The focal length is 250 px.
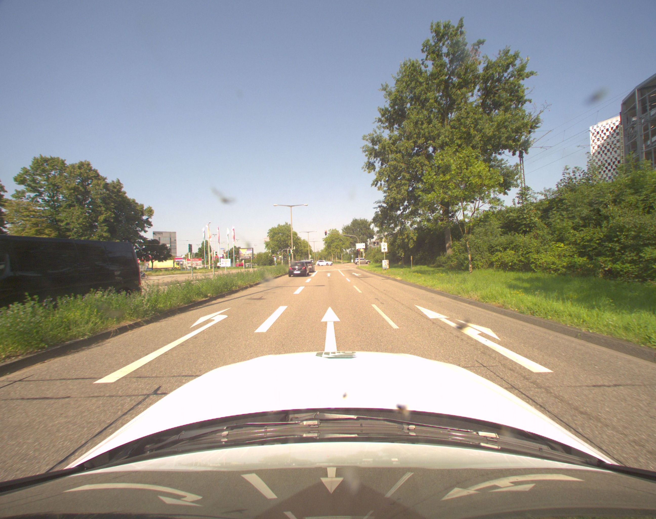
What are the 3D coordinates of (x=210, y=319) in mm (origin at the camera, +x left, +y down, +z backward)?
(3278, 1617, -6565)

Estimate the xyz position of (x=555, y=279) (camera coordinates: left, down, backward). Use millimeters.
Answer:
(-9263, 899, -10219)

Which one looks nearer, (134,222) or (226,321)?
(226,321)

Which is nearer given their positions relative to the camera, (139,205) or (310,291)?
(310,291)

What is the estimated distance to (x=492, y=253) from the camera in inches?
732

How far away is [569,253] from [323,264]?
53964 millimetres

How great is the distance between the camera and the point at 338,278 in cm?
2030

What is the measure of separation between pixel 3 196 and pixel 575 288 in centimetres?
9073

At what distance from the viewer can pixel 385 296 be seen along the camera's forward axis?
10.1 metres

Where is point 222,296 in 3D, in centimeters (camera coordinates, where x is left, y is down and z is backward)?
(469, 162, -1049)

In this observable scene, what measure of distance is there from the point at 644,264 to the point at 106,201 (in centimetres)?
6620

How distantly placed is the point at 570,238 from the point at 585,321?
39.1ft

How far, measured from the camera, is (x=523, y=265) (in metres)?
14.0

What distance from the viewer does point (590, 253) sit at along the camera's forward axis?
1054 centimetres

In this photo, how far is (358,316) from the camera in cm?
660

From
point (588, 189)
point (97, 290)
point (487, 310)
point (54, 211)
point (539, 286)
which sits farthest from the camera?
point (54, 211)

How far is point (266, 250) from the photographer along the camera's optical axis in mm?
75836

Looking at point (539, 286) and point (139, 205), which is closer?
point (539, 286)

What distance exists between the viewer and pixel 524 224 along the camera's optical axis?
17.7 meters

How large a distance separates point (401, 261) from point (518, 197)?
17467 mm

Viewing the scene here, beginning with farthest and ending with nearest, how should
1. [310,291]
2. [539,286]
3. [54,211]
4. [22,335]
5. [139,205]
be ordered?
[139,205]
[54,211]
[310,291]
[539,286]
[22,335]

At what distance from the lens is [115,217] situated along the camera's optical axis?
5303 cm

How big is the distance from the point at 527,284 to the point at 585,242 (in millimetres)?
3760
